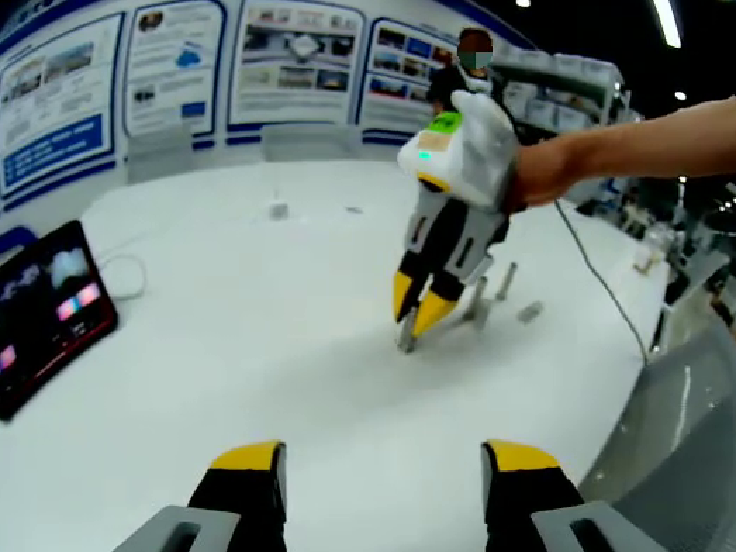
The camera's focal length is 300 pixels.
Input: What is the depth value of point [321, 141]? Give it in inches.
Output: It's about 43.5 in away.
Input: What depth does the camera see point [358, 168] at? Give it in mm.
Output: Point [358, 168] sits about 1054 mm away.
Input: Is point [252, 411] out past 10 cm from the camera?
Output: yes
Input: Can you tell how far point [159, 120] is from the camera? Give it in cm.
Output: 144.4 cm.
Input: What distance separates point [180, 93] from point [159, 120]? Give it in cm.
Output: ~22.4 cm
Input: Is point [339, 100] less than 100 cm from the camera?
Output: no
